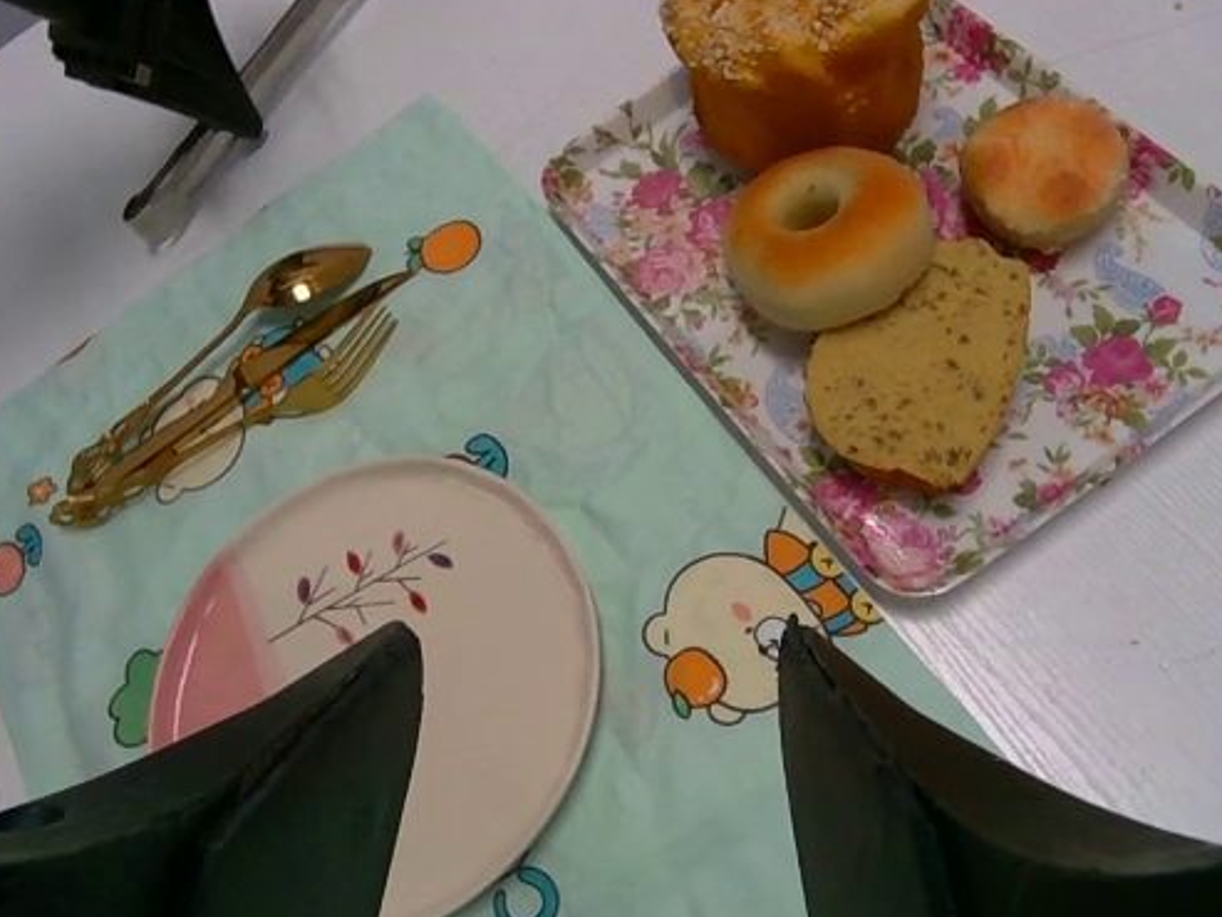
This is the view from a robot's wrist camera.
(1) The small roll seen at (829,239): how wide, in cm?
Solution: 8.4
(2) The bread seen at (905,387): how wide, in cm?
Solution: 6.9
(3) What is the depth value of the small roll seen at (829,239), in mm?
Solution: 378
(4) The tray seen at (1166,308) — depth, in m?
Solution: 0.393
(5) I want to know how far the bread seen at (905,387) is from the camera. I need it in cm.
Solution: 38.2
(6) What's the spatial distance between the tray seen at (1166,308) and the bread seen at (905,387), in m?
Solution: 0.116
